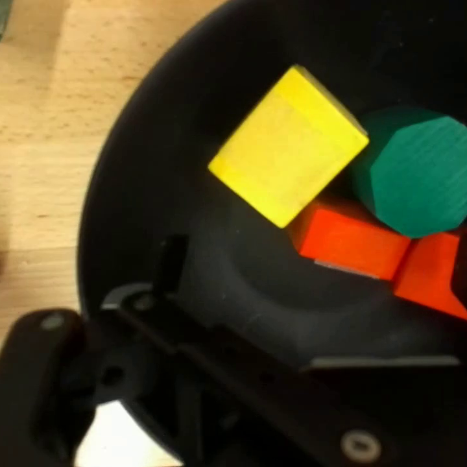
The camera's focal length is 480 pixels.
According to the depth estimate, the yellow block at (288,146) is 14.4 cm from the camera.
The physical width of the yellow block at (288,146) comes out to 4.1 cm.
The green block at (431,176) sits 15.0 cm from the camera.
